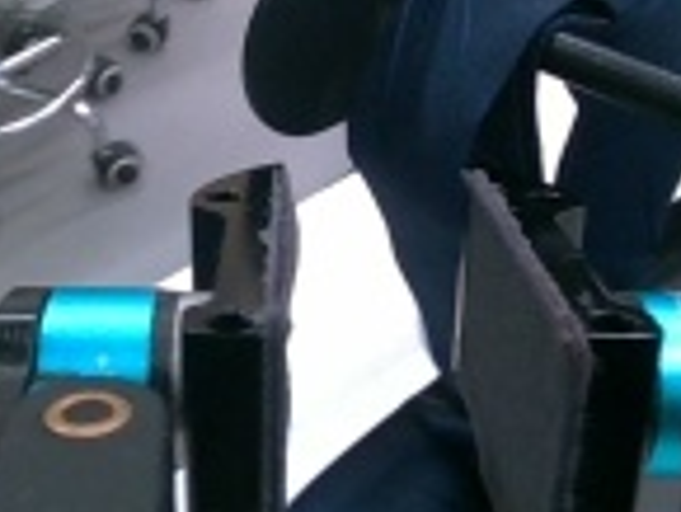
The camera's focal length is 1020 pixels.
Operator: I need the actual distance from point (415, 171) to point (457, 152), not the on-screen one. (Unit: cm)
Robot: 0.6
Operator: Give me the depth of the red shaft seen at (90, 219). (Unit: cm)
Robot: not in view
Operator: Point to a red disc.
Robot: no red disc in view
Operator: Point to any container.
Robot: not found
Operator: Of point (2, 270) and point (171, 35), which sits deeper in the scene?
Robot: point (171, 35)
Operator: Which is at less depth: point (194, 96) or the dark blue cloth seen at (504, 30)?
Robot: dark blue cloth seen at (504, 30)
